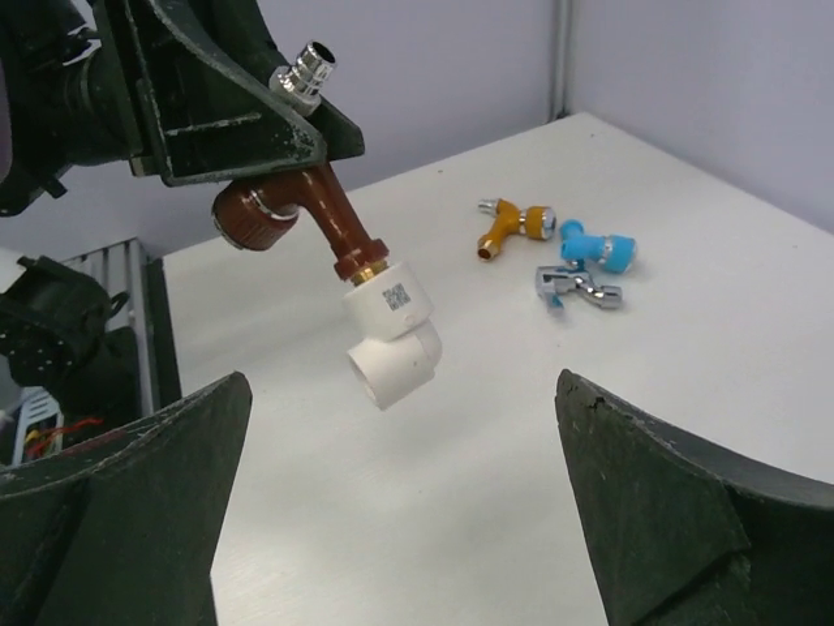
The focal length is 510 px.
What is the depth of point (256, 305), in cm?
59.6
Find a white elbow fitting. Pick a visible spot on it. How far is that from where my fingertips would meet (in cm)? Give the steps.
Where the fingertips would meet: at (404, 386), depth ≈ 14.9 cm
White elbow fitting: at (395, 361), depth ≈ 23.7 cm
Forward = object depth - fingertip depth = 23.7 - 14.9 = 8.8 cm
Right of the fingertips ≈ -0.6 cm
Down from the fingertips ≈ 0.1 cm
Straight-line distance = √(forward² + right² + down²) = √(8.8² + (-0.6)² + 0.1²) = 8.8 cm
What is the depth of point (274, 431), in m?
0.465
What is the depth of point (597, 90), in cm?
81.6
